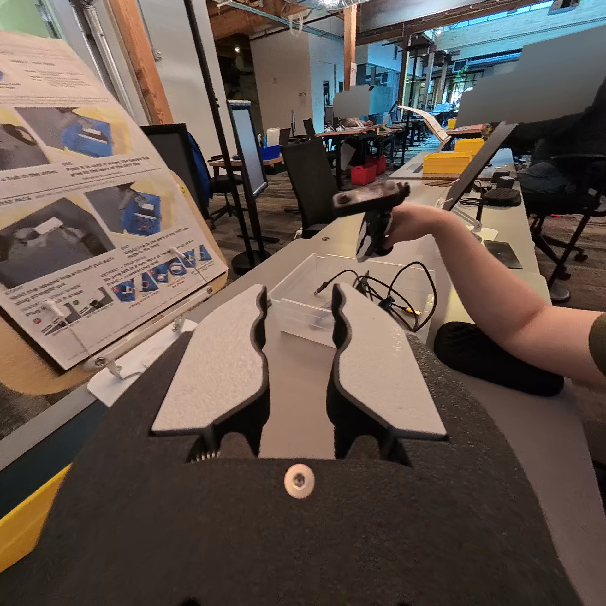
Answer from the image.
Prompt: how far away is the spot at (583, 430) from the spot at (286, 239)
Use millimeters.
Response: roughly 2727 millimeters

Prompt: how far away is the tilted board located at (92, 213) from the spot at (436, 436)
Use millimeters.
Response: roughly 463 millimeters

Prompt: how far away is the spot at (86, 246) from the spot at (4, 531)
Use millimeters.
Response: roughly 308 millimeters

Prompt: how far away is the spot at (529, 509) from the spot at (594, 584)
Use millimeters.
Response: roughly 374 millimeters

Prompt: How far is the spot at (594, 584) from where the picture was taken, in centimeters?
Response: roughly 23.9 centimeters

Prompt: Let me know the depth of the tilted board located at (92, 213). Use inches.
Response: roughly 13.9 inches

